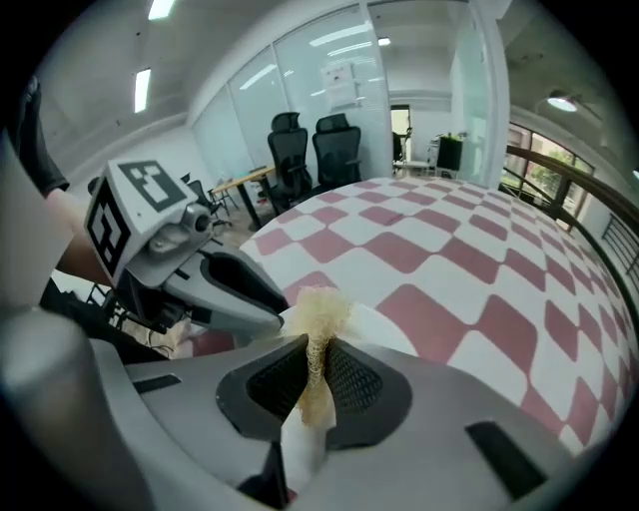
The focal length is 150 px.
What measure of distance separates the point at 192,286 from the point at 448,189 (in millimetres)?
594

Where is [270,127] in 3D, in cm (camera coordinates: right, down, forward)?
(-67.5, -175.1, 155.7)

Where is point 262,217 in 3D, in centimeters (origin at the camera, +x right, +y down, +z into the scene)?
(-95.6, -67.9, 229.6)

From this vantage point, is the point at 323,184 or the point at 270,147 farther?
the point at 323,184

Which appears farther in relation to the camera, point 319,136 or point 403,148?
point 403,148

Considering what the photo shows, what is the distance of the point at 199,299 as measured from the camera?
87 mm

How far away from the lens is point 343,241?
243 mm

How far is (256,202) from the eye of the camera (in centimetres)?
249.6

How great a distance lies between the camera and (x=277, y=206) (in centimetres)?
168.6

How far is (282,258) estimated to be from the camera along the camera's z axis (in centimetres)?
23.9

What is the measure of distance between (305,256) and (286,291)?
0.218 feet

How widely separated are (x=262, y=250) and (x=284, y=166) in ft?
4.434

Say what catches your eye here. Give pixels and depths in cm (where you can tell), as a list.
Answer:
- plate [375,324]: 12.4 cm
- pale yellow scrubber [318,317]

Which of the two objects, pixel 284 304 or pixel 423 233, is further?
pixel 423 233

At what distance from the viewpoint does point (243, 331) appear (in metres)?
0.113

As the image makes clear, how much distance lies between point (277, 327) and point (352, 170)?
58.59 inches

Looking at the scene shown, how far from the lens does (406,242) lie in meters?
0.212

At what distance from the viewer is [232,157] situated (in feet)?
7.342
